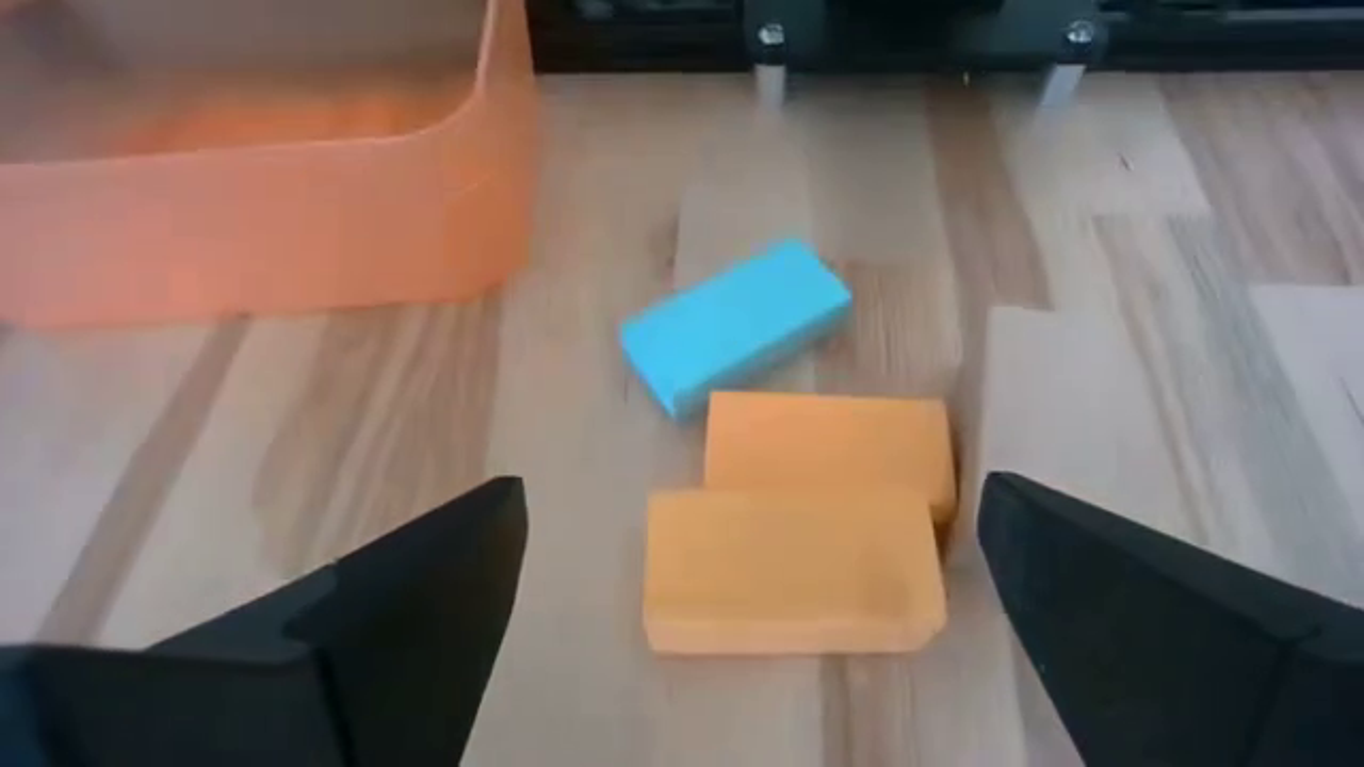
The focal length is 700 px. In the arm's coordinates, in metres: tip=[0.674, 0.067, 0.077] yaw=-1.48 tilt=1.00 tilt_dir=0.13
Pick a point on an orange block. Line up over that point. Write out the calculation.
Orange block: pixel (793, 572)
Spot straight below the gripper: (751, 600)
Offset right in the image ≈ 0.010 m
Offset up in the image ≈ 0.005 m
Image right, in the arm's axes = (cos(yaw), sin(yaw)) = (cos(-1.48), sin(-1.48)) = (0.091, -0.996)
Image up, in the arm's axes = (-sin(yaw), cos(yaw)) = (0.996, 0.091)
Move = offset right × image right + offset up × image up = 0.010 × (0.091, -0.996) + 0.005 × (0.996, 0.091) = (0.006, -0.010) m
Target = tip + move = (0.674, 0.067) + (0.006, -0.010) = (0.680, 0.057) m
Length of the move = √(0.006² + (-0.010)²) = 0.012 m
Lined up to begin with (within 0.02 m)? 0.012 < 0.02, so yes
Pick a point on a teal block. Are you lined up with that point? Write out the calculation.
Teal block: pixel (736, 322)
Spot straight below the gripper: (751, 600)
Offset right in the image ≈ 0.000 m
Offset up in the image ≈ 0.081 m
Image right, in the arm's axes = (cos(yaw), sin(yaw)) = (cos(-1.48), sin(-1.48)) = (0.091, -0.996)
Image up, in the arm's axes = (-sin(yaw), cos(yaw)) = (0.996, 0.091)
Move = offset right × image right + offset up × image up = 0.000 × (0.091, -0.996) + 0.081 × (0.996, 0.091) = (0.081, 0.007) m
Target = tip + move = (0.674, 0.067) + (0.081, 0.007) = (0.755, 0.074) m
Length of the move = √(0.081² + 0.007²) = 0.081 m
Lined up (within 0.02 m)? 0.081 ≥ 0.02, so no
